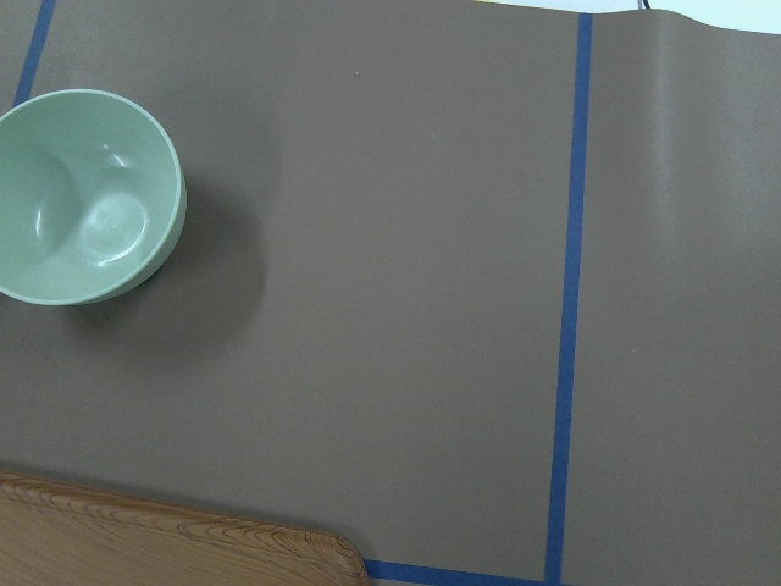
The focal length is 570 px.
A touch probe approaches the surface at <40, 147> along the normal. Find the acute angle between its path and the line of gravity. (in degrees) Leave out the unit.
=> 58
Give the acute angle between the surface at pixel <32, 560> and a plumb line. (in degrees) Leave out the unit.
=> 89
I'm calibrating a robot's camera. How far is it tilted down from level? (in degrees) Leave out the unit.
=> 77
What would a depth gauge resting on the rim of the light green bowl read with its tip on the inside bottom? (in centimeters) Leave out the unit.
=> 5
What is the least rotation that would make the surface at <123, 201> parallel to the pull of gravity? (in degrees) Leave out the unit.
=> 80
